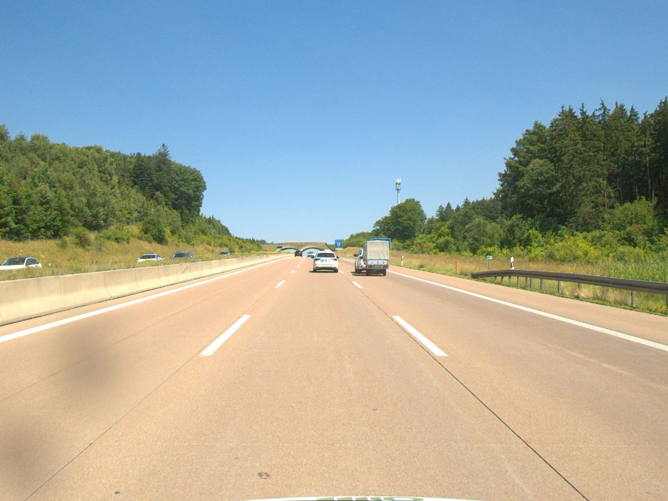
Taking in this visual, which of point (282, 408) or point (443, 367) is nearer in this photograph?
point (282, 408)

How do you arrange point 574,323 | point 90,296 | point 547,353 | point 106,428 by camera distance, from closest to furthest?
point 106,428 < point 547,353 < point 574,323 < point 90,296

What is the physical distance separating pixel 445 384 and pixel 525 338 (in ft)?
14.8

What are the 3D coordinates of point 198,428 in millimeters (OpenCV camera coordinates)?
(-1165, 1463, 5804)

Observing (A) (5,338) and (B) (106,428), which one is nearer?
(B) (106,428)

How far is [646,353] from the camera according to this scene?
10104 millimetres

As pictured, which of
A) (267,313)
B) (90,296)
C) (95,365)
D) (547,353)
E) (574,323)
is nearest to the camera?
(95,365)

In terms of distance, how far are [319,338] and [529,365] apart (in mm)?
3868

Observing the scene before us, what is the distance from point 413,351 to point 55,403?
208 inches

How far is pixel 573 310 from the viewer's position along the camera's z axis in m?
17.4

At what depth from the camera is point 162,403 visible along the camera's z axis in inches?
260

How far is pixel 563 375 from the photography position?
831 centimetres

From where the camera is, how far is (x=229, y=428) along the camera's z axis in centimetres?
576

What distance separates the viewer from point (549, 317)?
15.5 meters

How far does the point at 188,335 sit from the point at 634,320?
388 inches

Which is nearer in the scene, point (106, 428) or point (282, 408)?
point (106, 428)

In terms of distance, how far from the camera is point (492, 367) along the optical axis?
28.9ft

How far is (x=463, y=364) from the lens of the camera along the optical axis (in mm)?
9024

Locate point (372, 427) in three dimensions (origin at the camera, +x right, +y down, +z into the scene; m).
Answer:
(0.33, 1.46, 5.82)

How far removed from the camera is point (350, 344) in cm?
1093

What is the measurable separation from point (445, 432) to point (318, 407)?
1.35 m

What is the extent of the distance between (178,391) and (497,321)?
8.91m

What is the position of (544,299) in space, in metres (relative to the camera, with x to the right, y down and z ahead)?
(6.57, 1.47, 21.02)
